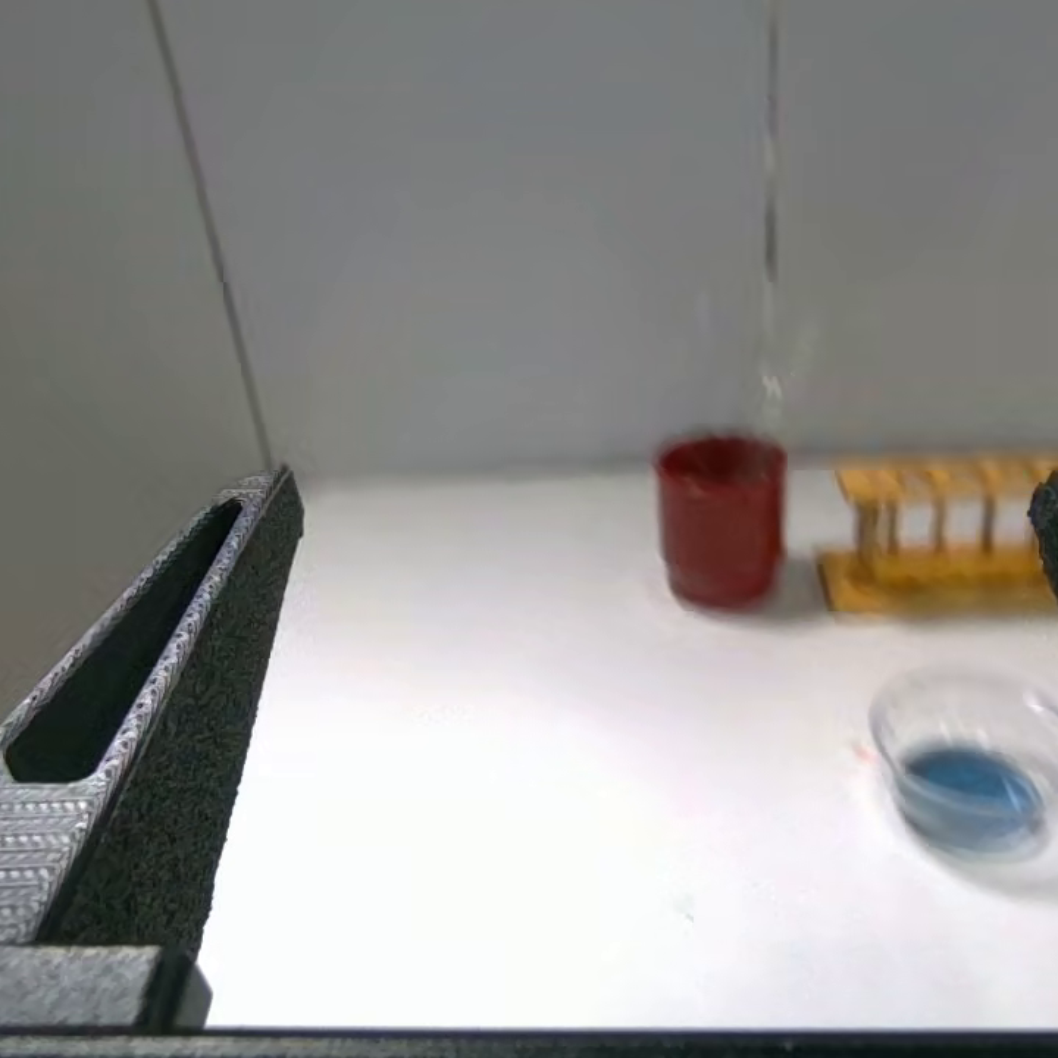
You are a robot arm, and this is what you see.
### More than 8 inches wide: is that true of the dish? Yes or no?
no

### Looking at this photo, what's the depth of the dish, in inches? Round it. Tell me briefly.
18 inches from the camera.

